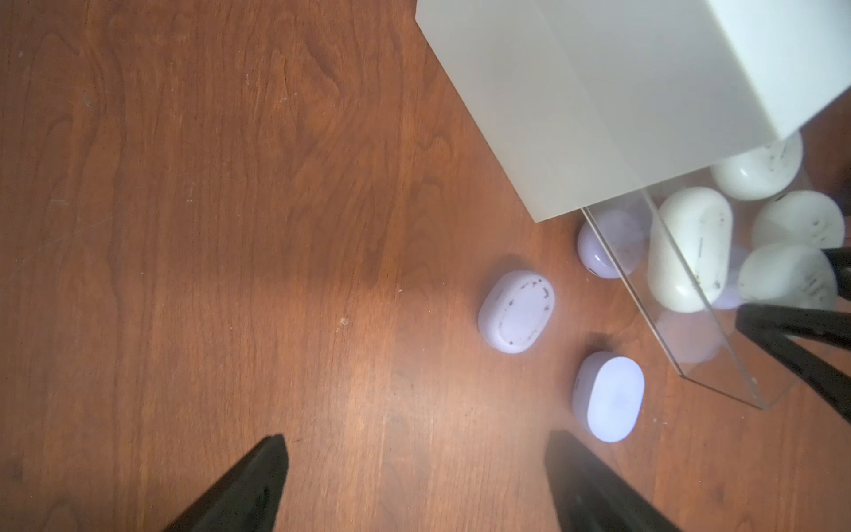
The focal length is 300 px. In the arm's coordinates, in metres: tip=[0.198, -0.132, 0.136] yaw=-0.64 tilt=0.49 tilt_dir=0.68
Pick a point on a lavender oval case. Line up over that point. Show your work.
Lavender oval case: at (515, 313)
Going straight down, the gripper lands at: (397, 343)
Gap right in the image ≈ 0.078 m
Gap up in the image ≈ 0.024 m
Image right, in the arm's axes = (cos(yaw), sin(yaw)) = (cos(-0.64), sin(-0.64)) = (0.802, -0.597)
Image up, in the arm's axes = (-sin(yaw), cos(yaw)) = (0.597, 0.802)
Move = gap right × image right + gap up × image up = 0.078 × (0.802, -0.597) + 0.024 × (0.597, 0.802) = (0.077, -0.027) m
Goal = tip + move = (0.198, -0.132) + (0.077, -0.027) = (0.275, -0.159) m
Distance to move = √(0.077² + (-0.027)²) = 0.082 m
Lined up to begin with (within 0.02 m)? 0.082 ≥ 0.02, so no
